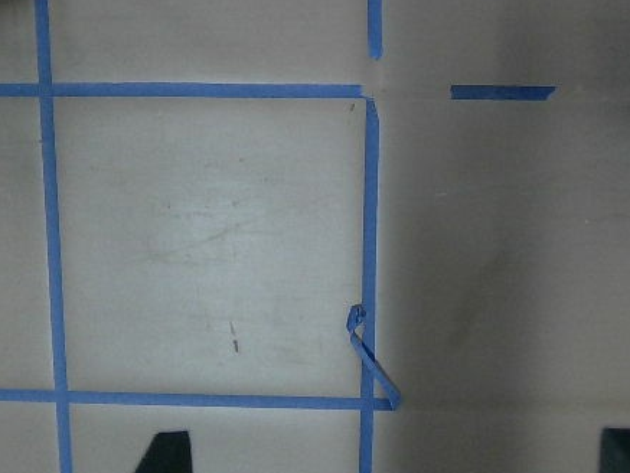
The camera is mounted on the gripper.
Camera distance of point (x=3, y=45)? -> The depth of point (x=3, y=45) is 48.7cm.
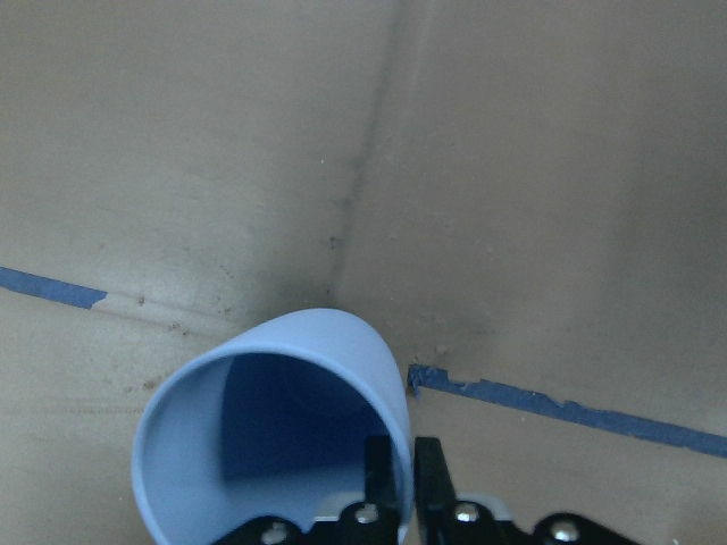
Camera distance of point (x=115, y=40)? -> The depth of point (x=115, y=40) is 24.3cm.
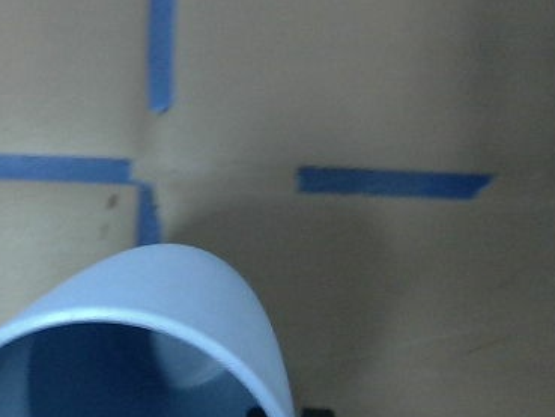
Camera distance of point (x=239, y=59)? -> The depth of point (x=239, y=59) is 26.0cm.
